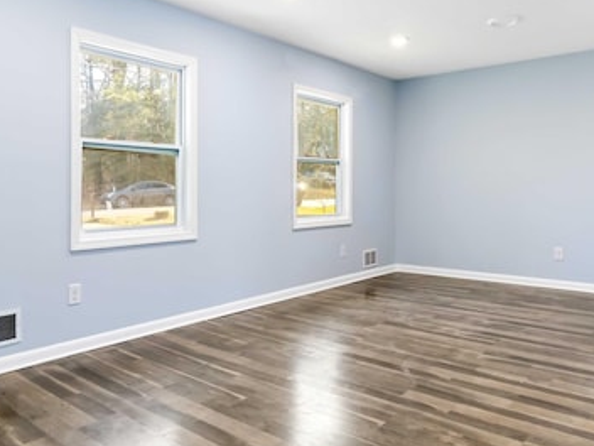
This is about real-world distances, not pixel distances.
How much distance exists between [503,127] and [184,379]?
466 cm

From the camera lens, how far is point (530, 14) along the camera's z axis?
4051 millimetres

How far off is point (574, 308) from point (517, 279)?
1.17 metres

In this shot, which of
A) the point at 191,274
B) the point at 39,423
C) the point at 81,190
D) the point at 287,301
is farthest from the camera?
the point at 287,301

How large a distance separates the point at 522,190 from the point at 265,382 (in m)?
4.17

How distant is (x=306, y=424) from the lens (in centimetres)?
232

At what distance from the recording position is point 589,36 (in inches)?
183

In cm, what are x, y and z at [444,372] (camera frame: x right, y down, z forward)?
(87, 88, 299)

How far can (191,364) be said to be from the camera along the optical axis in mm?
3108

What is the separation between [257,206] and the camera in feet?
15.2

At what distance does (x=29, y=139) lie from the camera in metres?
3.03

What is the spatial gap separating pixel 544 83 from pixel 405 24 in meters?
2.12

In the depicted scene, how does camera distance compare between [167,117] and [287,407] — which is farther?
[167,117]

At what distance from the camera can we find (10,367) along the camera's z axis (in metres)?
2.97

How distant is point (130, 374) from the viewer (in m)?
2.93

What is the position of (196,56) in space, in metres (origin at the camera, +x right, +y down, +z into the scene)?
(-0.83, -1.37, 3.99)

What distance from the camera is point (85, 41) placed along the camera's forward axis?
3284 millimetres

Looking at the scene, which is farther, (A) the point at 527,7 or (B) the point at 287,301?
(B) the point at 287,301

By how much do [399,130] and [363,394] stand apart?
180 inches

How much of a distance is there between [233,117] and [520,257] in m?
3.67

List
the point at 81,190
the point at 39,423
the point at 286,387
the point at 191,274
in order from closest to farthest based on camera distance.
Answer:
the point at 39,423, the point at 286,387, the point at 81,190, the point at 191,274

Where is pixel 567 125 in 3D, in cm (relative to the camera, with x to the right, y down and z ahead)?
(291, -105, 535)

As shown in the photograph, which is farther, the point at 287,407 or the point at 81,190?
the point at 81,190
